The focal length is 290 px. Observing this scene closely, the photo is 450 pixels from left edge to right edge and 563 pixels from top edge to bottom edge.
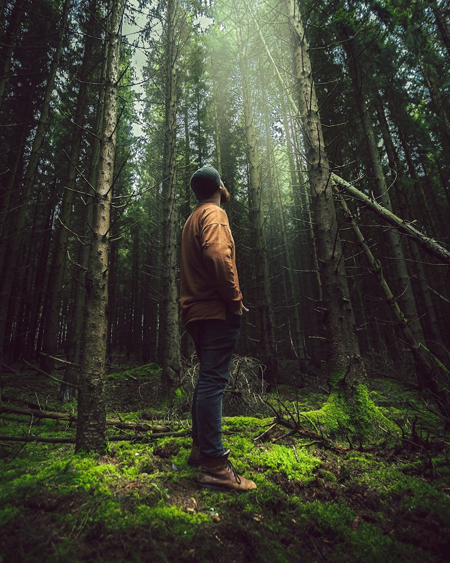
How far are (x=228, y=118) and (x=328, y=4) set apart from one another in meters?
7.86

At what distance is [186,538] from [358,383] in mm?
2665

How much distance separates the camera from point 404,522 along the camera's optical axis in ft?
6.66

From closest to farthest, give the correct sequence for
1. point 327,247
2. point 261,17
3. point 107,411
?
point 327,247 → point 107,411 → point 261,17

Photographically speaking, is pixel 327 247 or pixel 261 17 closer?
pixel 327 247

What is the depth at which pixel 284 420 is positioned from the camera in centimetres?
344

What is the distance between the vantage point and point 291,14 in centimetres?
447

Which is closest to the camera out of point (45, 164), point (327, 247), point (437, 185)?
point (327, 247)

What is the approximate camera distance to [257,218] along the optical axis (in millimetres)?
8446

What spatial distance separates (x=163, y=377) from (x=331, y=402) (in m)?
3.82

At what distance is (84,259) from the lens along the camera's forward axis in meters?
4.47

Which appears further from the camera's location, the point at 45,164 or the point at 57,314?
the point at 45,164

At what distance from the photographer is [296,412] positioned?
378 centimetres

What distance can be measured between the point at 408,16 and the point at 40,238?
55.9 ft

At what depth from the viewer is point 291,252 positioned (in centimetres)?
1975

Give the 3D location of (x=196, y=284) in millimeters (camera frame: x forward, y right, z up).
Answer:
(2589, -268, -18)

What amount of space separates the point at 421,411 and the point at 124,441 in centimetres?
496

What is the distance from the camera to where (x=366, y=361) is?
456 inches

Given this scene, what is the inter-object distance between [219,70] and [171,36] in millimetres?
9219

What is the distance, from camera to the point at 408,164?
13.2 meters

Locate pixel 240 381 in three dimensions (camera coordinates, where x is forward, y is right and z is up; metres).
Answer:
(5.62, 0.26, -1.88)

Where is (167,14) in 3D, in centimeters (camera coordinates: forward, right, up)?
(729, -154, 709)

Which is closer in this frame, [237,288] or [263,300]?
[237,288]
